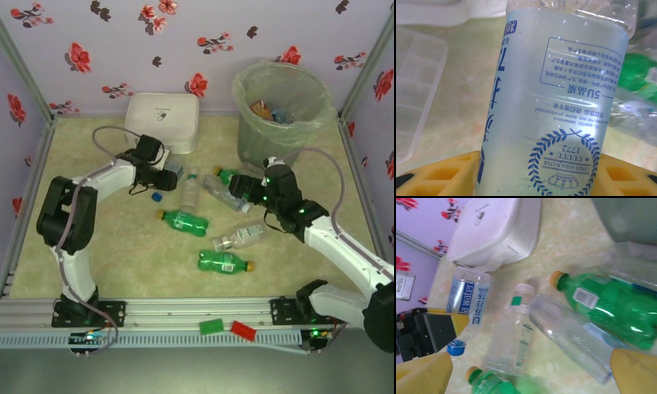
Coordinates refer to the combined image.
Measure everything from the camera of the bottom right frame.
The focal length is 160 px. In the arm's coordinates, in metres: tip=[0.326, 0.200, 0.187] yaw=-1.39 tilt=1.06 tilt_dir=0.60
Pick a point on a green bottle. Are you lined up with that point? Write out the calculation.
Green bottle: at (608, 308)
Where the gripper would land, going straight down: (594, 367)
Gap right in the picture ≈ 0.031 m
Gap up in the picture ≈ 0.060 m
Picture right, in the arm's axes = (cos(yaw), sin(yaw)) = (cos(-1.39), sin(-1.39)) = (0.180, -0.984)
Picture up, in the arm's axes = (-sin(yaw), cos(yaw)) = (0.984, 0.180)
Move = gap right · picture right + gap up · picture up = 0.031 · (0.180, -0.984) + 0.060 · (0.984, 0.180) = (0.065, -0.020) m
New position = tip + move = (0.326, 0.200) + (0.065, -0.020) = (0.391, 0.180) m
Length of the move = √(0.065² + (-0.020)²) = 0.068 m
Lined up (within 0.02 m)? 0.068 ≥ 0.02, so no
